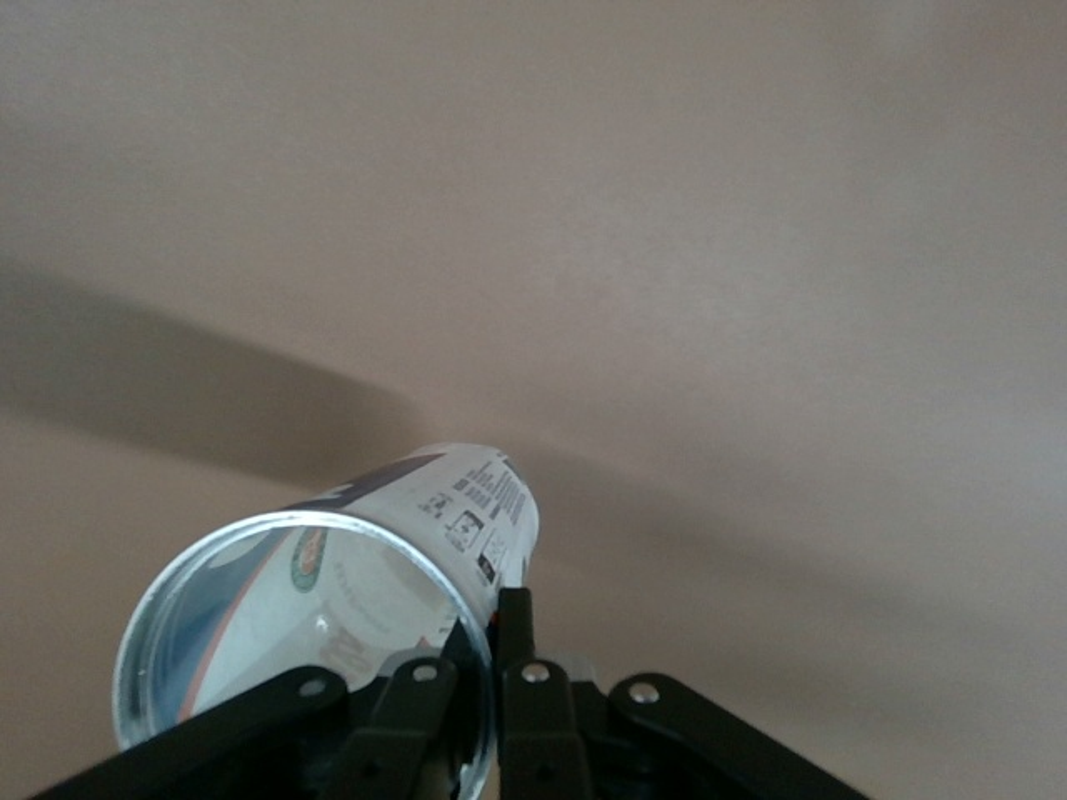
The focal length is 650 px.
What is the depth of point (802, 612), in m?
0.54
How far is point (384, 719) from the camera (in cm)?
9.9
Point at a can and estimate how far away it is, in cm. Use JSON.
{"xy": [357, 575], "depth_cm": 21.1}
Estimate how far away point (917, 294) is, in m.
0.48
